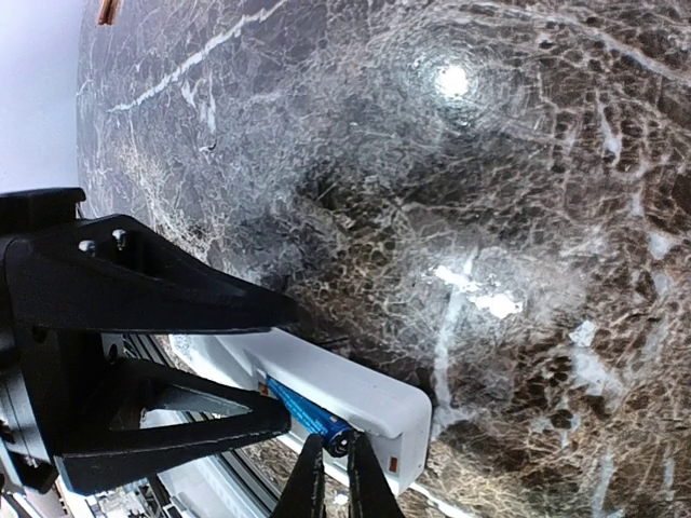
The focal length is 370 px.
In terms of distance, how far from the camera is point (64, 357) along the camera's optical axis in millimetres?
91

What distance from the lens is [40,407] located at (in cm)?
7.5

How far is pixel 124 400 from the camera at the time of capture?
0.360ft

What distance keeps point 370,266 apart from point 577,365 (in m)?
0.060

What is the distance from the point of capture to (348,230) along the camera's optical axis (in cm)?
10.6

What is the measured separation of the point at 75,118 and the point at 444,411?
64.5cm

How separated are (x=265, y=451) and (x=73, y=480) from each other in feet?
0.396

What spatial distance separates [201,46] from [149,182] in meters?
0.109

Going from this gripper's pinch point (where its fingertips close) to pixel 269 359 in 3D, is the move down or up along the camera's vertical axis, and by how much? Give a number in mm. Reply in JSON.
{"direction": "up", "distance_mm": 20}

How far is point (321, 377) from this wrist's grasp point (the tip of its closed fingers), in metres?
0.021

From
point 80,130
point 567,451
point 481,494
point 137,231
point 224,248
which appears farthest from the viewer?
point 80,130

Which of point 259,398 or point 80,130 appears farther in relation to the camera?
point 80,130

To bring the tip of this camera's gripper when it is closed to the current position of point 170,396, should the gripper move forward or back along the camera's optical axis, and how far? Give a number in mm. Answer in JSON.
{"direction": "forward", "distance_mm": 35}

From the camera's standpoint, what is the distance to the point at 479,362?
0.278 feet

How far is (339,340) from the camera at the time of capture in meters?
0.120

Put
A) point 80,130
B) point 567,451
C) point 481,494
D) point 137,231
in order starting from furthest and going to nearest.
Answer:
point 80,130
point 137,231
point 481,494
point 567,451

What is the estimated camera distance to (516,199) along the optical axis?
70 mm

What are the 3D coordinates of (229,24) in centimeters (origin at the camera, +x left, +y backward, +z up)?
(4.3, -12.6, 9.6)

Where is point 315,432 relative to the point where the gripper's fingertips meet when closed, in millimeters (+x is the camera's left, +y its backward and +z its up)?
(6, -6, 2)

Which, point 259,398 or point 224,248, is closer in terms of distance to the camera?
point 259,398

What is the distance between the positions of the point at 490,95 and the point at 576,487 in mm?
98

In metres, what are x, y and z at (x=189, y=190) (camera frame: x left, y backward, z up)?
(0.075, -0.177, 0.035)

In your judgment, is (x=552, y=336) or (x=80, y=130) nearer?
(x=552, y=336)

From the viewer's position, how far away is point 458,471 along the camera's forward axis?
95mm

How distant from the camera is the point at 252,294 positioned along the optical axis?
10.6cm

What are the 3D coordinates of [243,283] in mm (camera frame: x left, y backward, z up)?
(29, -113, -7)

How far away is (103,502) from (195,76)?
3436 millimetres
